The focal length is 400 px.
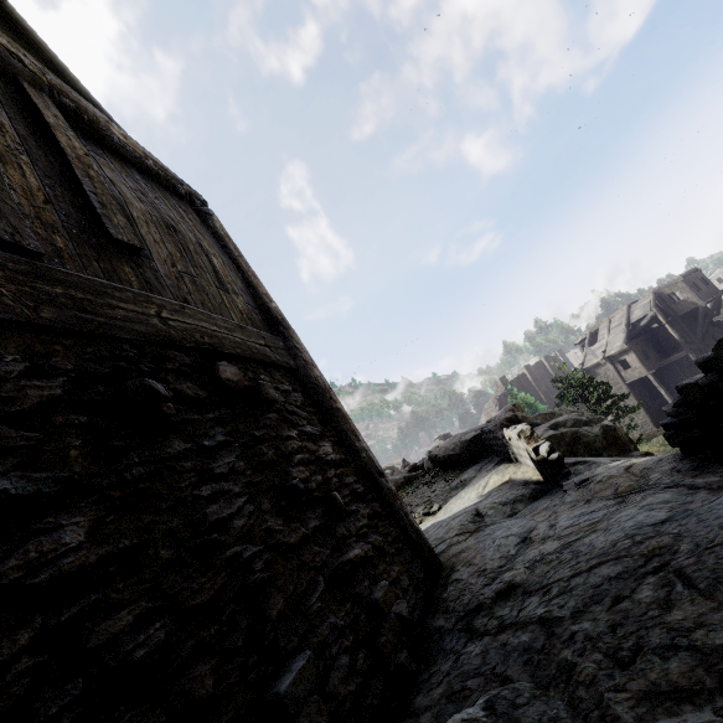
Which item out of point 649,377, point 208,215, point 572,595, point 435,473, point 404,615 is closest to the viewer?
point 572,595

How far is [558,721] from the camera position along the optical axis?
1577 mm

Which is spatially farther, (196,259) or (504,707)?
(196,259)

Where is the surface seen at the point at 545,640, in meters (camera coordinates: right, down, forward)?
(0.98, 1.49, 2.10)

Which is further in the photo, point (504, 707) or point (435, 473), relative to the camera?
point (435, 473)

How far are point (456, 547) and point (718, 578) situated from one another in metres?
2.81

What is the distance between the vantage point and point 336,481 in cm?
348

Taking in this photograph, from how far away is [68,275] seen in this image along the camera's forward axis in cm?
218

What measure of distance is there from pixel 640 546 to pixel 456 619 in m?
1.38

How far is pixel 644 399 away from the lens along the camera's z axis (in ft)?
113

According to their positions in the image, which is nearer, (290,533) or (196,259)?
(290,533)

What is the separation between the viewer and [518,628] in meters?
2.33

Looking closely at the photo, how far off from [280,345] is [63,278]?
2294 mm

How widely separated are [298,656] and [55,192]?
9.95 ft

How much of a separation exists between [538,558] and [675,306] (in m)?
41.3

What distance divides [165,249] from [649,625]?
399cm

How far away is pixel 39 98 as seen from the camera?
3.04 meters

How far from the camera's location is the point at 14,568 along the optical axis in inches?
49.5

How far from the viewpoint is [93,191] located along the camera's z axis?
9.22 ft

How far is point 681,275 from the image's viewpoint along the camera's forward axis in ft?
109

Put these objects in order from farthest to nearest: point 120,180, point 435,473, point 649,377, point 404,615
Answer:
point 649,377, point 435,473, point 120,180, point 404,615

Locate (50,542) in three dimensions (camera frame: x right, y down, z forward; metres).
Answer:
(-1.05, 0.61, 1.38)

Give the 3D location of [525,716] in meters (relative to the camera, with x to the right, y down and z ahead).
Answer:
(0.69, 1.49, 1.66)
